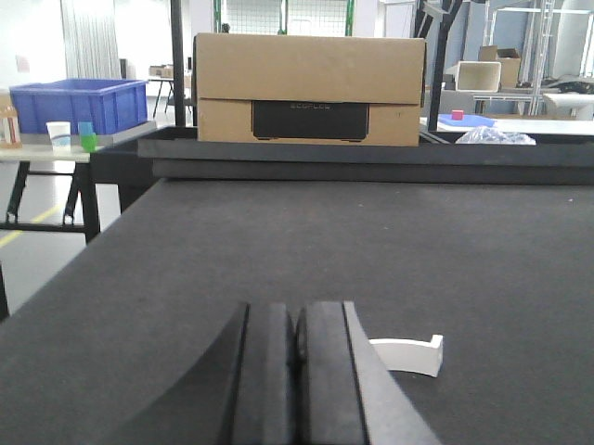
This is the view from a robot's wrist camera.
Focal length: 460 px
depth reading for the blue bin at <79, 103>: 1.455 metres
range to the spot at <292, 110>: 0.941 metres
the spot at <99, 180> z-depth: 1.313 metres
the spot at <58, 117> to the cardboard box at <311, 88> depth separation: 0.537 metres
